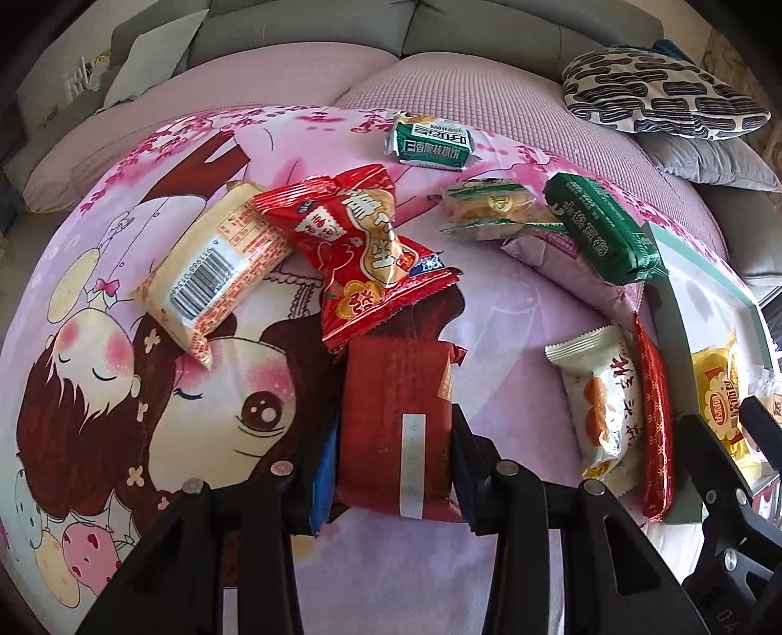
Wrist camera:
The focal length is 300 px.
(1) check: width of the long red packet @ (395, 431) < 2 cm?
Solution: no
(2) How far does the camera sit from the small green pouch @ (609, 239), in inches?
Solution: I'd say 4.6 in.
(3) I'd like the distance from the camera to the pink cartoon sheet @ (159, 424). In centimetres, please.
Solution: The pink cartoon sheet @ (159, 424) sits about 11.3 cm away.
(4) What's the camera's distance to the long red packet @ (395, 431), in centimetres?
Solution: Roughly 10.0 cm.
